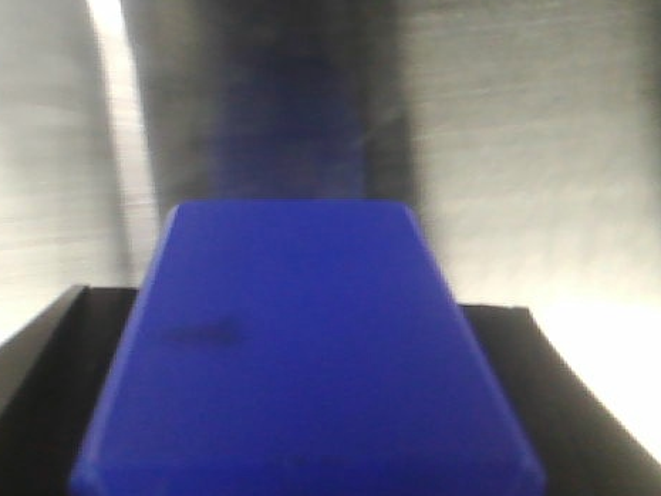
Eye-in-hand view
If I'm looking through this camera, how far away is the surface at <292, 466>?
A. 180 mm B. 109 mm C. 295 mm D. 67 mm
D.
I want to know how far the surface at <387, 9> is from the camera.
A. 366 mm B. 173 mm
B.
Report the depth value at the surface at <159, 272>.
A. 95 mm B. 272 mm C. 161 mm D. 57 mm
A.
